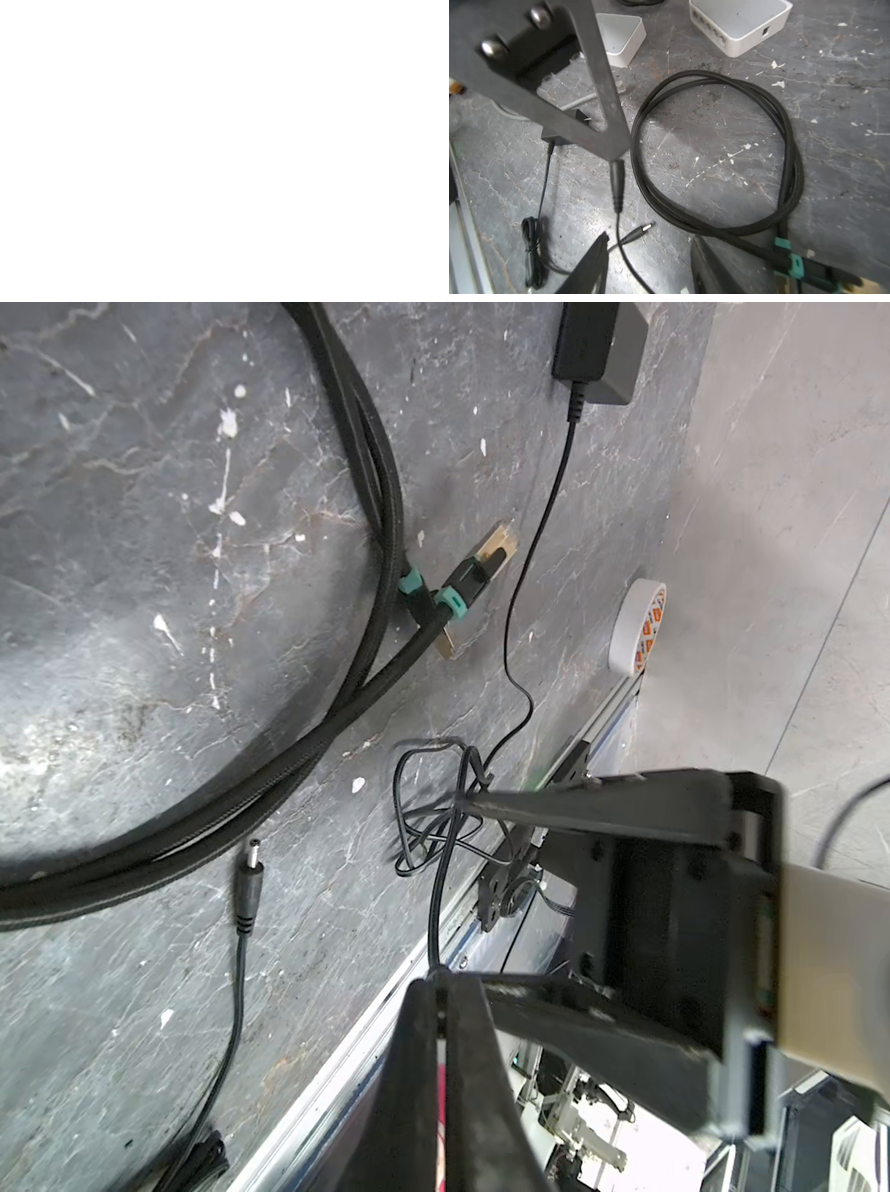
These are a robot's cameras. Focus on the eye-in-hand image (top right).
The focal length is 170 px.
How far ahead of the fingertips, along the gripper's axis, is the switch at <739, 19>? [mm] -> Approx. 169 mm
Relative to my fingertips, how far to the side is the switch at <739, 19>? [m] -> 0.102 m right
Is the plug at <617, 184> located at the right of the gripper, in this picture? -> Nope
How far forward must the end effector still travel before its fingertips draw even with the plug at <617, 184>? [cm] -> Approx. 1.2 cm
